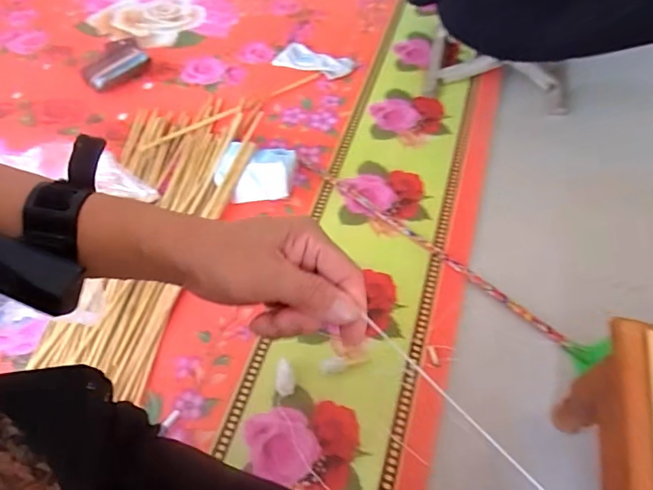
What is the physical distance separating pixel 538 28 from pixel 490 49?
88 millimetres

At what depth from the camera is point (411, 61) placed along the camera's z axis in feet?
3.794

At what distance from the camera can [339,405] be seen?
70.1 centimetres

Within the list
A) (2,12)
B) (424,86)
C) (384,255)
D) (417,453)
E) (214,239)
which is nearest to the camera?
(214,239)

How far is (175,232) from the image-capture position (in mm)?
310

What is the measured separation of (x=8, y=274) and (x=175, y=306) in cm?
48.6

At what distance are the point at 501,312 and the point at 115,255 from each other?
632 mm

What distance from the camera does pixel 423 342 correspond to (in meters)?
0.758

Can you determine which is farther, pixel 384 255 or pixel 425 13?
pixel 425 13

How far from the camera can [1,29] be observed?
3.881 ft

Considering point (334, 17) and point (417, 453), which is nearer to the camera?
point (417, 453)

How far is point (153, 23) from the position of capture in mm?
1252

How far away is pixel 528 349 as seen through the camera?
756 millimetres

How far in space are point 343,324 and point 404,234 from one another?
576 mm

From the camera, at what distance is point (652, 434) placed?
0.465 meters

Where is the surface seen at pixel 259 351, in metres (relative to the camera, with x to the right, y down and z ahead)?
(-0.105, 0.164, 0.738)

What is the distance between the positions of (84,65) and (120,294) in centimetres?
68.6

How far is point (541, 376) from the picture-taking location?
0.731 metres

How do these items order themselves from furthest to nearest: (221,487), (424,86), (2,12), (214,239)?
(2,12) → (424,86) → (221,487) → (214,239)

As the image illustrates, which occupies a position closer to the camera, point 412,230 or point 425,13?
point 412,230

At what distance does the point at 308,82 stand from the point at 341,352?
0.660 meters

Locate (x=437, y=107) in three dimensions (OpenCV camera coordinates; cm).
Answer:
(23.2, -29.4, 105.8)

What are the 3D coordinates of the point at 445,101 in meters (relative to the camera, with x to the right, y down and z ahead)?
(0.259, -0.316, 1.093)
